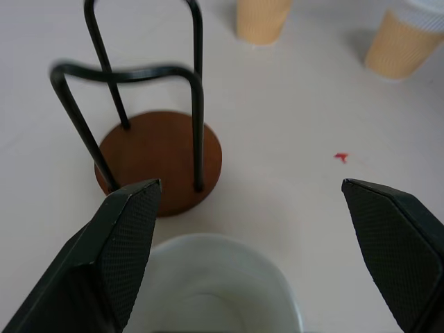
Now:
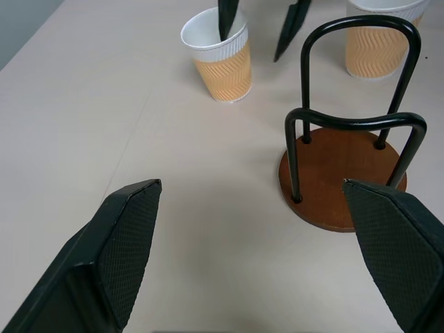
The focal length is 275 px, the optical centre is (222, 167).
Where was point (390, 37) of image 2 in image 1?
[413, 44]
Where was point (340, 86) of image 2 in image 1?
[351, 76]
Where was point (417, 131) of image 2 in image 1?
moved
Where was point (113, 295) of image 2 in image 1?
on the gripper
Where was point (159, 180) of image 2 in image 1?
on the gripper
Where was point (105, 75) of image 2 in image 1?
out of view
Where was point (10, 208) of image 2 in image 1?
out of view
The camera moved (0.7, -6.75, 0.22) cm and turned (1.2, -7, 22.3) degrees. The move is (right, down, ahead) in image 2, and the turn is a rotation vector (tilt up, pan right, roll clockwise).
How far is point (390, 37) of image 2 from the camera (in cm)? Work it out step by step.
In image 1: (413, 44)
Lens distortion: small
Without the rotation = (413, 44) rotated by (-1.2, 7, -22.3) degrees = (397, -34)
Disparity in y = -34 - 37 = -71 px
Pixels from centre = -34 - 167 = -201 px
Depth = (focal length * move down - pixels from centre * move ahead) / disparity = (275 * (-6.75) - (-201) * 0.22) / (-71) = (-1856.25 - (-44.22)) / (-71) = -1812.03 / (-71) = 25.5 cm
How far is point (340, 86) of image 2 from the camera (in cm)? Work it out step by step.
In image 1: (351, 76)
Lens distortion: small
Without the rotation = (351, 76) rotated by (-1.2, 7, -22.3) degrees = (346, 26)
Disparity in y = 26 - 86 = -60 px
Pixels from centre = 26 - 167 = -141 px
Depth = (focal length * move down - pixels from centre * move ahead) / disparity = (275 * (-6.75) - (-141) * 0.22) / (-60) = (-1856.25 - (-31.02)) / (-60) = -1825.23 / (-60) = 30.4 cm
